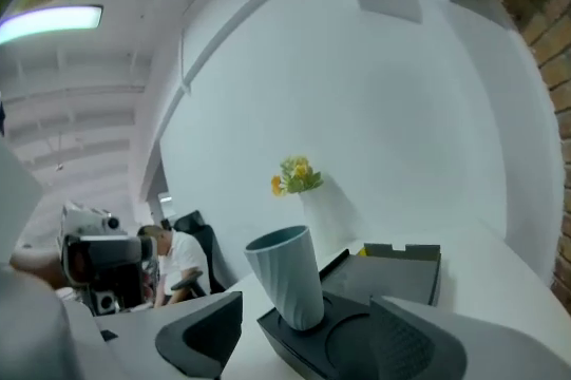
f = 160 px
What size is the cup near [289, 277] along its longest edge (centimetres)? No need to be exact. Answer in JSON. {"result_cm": 13}
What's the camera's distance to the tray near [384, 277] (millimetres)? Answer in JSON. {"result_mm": 245}
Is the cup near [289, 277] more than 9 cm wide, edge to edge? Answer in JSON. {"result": false}
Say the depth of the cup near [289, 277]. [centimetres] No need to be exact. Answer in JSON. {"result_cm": 16}
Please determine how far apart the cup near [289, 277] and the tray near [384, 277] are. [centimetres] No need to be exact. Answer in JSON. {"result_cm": 18}
